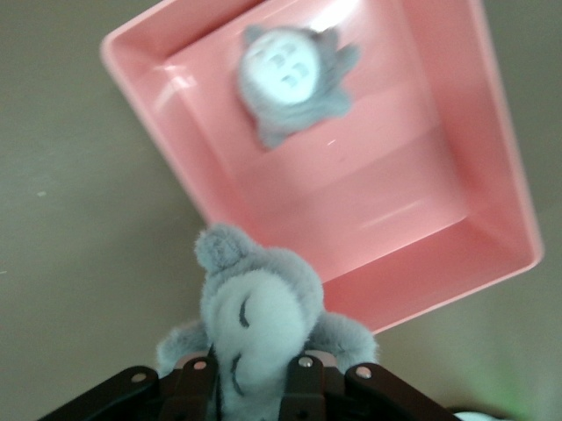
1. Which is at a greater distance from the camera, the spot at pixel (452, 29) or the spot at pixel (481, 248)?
The spot at pixel (481, 248).
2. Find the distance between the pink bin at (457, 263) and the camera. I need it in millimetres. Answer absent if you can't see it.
About 341 millimetres.
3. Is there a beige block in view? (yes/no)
No.
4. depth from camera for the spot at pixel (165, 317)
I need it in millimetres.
About 427 millimetres.
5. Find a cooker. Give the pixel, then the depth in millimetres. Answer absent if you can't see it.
absent
